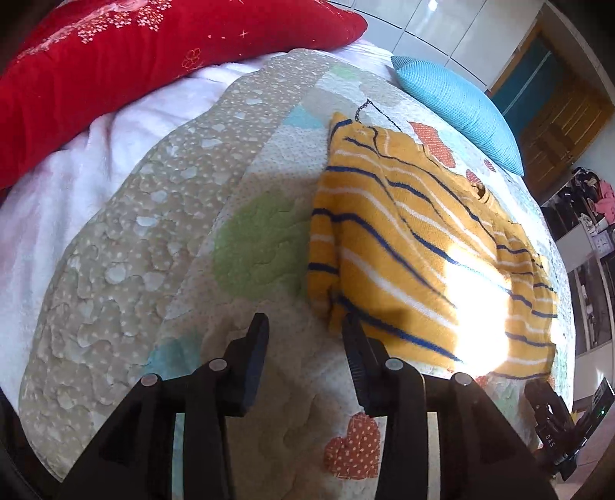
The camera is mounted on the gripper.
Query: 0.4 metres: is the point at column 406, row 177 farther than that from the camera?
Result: Nope
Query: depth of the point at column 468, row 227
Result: I'd estimate 0.20 metres.
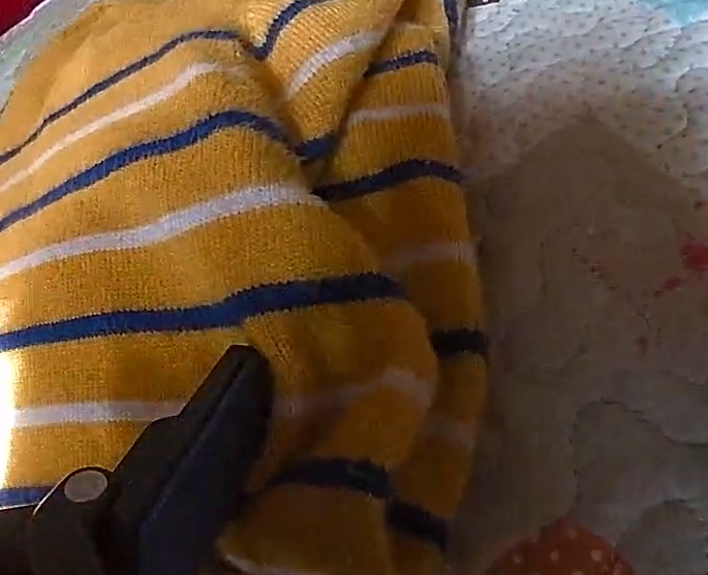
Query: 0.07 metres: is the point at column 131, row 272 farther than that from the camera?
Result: Yep
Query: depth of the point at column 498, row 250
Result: I'd estimate 0.15 metres.
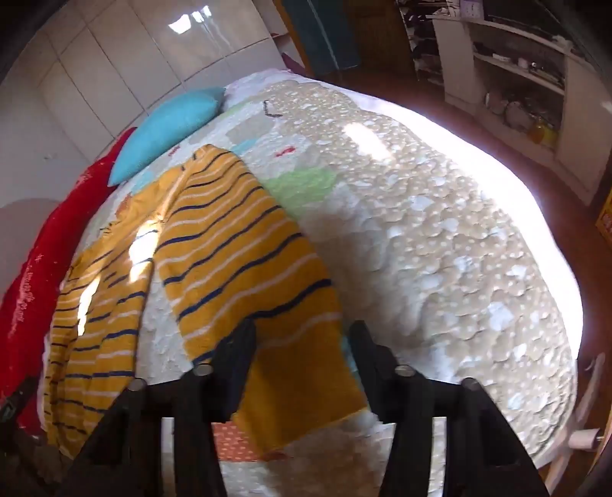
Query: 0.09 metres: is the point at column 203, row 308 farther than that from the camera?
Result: Yep
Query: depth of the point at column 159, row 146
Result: I'd estimate 0.55 metres.
